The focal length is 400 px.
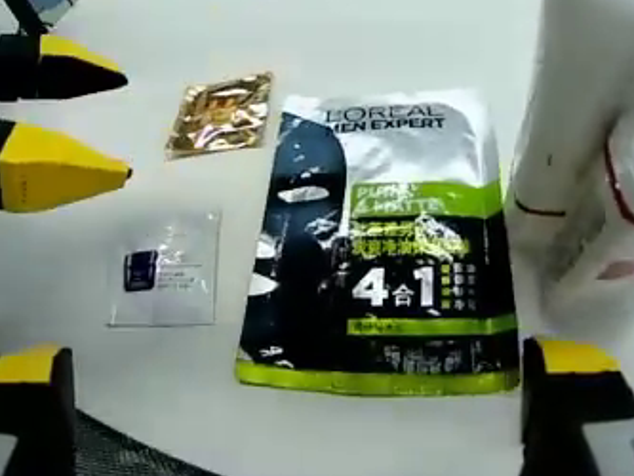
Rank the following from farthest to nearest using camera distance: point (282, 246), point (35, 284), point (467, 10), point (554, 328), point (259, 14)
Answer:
point (259, 14), point (467, 10), point (35, 284), point (282, 246), point (554, 328)

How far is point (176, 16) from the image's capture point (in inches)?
12.58

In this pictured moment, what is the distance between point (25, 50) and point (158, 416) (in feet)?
0.583

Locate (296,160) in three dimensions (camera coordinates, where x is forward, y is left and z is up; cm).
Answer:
(20.8, 1.1, 4.1)

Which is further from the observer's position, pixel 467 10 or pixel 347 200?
pixel 467 10

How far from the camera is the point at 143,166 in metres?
0.234

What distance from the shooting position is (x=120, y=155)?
24.4cm

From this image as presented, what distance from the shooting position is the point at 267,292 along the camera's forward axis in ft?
0.587

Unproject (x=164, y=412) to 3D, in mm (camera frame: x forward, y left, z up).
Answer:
(163, 67, -82)

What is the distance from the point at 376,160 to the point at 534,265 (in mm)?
93

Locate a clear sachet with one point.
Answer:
(164, 271)

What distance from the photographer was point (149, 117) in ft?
0.837

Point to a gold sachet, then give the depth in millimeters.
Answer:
(221,113), 240 millimeters

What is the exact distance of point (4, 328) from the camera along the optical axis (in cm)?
19.9

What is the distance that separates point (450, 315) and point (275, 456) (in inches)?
3.59

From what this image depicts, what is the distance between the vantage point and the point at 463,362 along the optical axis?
0.147m

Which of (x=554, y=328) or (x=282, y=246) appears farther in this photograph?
(x=282, y=246)

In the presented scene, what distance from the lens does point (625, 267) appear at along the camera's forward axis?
9.8 centimetres

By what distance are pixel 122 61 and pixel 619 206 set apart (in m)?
0.366
